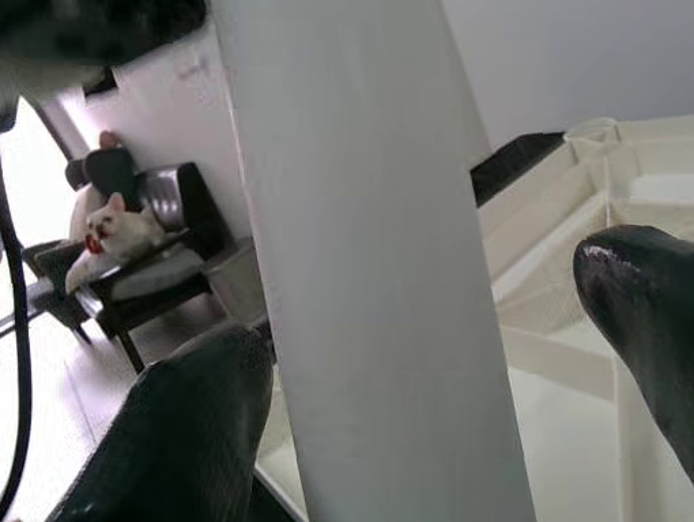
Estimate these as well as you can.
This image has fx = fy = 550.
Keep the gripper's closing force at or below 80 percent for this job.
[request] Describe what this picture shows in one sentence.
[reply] Two dark gripper fingers are on either side of a pale grey upright object, with a cream-coloured compartmented tray on the right and a white dog-like figure on a dark chair in the background.
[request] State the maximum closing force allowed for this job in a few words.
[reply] 80 percent
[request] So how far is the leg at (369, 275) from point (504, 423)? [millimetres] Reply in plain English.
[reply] I get 32 mm.
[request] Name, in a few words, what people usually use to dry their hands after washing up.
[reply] A towel
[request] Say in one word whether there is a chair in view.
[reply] Yes
